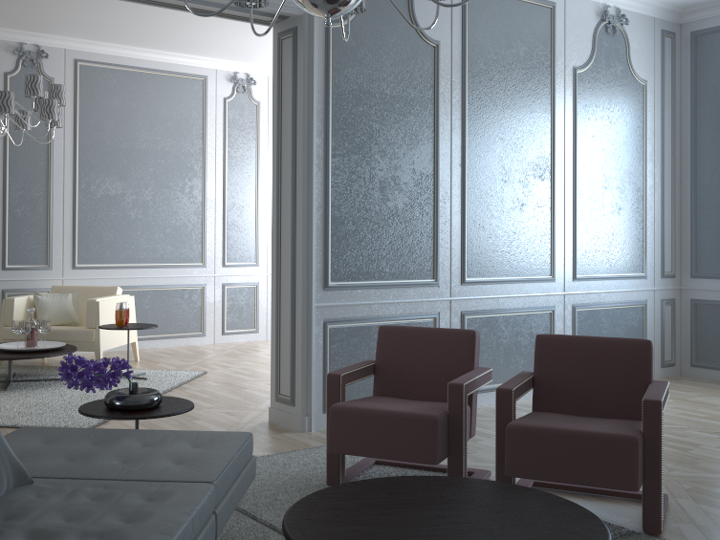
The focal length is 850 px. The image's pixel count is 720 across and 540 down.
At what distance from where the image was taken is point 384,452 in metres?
3.23

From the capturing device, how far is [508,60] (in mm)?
5311

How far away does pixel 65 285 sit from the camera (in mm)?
7294

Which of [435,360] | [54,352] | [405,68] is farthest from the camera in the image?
[54,352]

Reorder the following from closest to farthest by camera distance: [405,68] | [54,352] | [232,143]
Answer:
[405,68]
[54,352]
[232,143]

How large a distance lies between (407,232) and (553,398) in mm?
1675

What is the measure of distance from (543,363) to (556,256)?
2.29 m

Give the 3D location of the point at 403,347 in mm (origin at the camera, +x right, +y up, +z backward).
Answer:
(191, -336, -3726)

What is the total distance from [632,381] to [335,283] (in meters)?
1.74

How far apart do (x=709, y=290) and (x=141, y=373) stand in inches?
165

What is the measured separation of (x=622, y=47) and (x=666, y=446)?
303 centimetres

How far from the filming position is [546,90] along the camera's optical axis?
553 cm

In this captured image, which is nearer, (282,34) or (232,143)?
(282,34)

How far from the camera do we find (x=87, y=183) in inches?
290

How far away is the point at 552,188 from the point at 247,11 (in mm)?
2389

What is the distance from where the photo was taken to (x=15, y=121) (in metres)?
5.97

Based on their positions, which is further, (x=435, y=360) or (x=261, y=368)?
(x=261, y=368)

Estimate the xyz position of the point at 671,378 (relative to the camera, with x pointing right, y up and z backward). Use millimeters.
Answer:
(2305, -796, -6399)

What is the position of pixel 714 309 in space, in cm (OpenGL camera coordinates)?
(258, -28, -629)

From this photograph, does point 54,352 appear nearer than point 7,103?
No

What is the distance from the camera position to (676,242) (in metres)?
6.45

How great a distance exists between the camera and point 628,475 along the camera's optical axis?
2.86 metres

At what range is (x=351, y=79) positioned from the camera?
4579 millimetres
